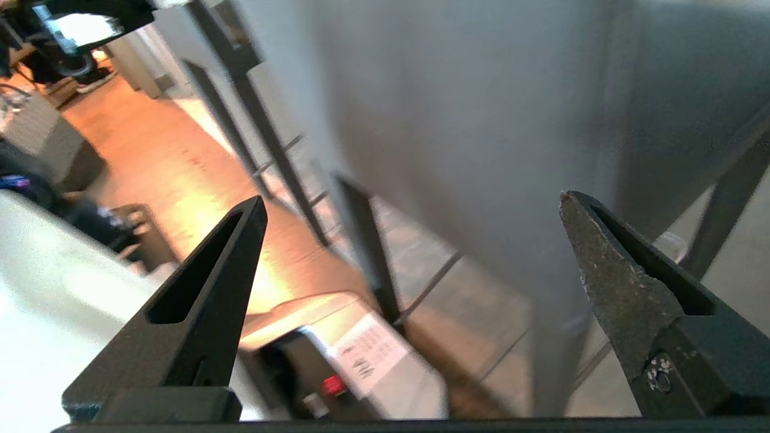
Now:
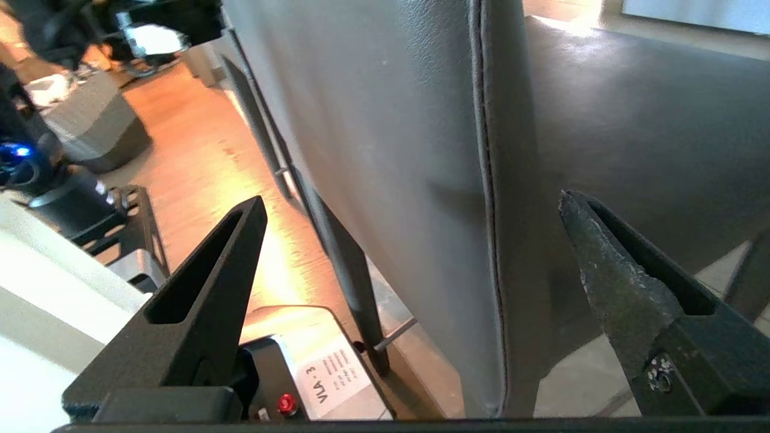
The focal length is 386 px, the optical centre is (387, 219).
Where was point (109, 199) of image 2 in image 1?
[114, 221]
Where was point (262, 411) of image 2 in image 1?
[312, 396]
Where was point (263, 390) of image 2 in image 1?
[306, 377]
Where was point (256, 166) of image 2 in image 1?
[227, 172]
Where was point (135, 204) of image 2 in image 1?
[142, 221]
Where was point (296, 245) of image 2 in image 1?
[290, 241]
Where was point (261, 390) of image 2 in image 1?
[303, 376]
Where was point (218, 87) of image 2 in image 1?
[166, 97]
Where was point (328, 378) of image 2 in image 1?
[369, 353]
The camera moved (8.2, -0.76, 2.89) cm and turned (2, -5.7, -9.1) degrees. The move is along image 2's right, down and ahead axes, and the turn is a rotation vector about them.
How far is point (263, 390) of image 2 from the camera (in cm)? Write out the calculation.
Match in image 1: (306, 377)
Lens distortion: small
With the camera's turn undone = (306, 377) rotated by (-2, 5.7, 9.1) degrees = (320, 378)
Shift in x = 320 − 263 = 57 px
Pixels from centre = 320 − 387 = -67 px
Depth = (focal length × move right − pixels from centre × move ahead) / shift = (386 × 8.2 − (-67) × 2.89) / 57 = (3165.2 − (-193.63)) / 57 = 3358.83 / 57 = 58.9 cm
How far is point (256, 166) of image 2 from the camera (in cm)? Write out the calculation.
Match in image 1: (227, 172)
Lens distortion: small
With the camera's turn undone = (227, 172) rotated by (-2, 5.7, 9.1) degrees = (279, 166)
Shift in x = 279 − 256 = 23 px
Pixels from centre = 279 − 387 = -108 px
Depth = (focal length × move right − pixels from centre × move ahead) / shift = (386 × 8.2 − (-108) × 2.89) / 23 = (3165.2 − (-312.12)) / 23 = 3477.32 / 23 = 151.2 cm
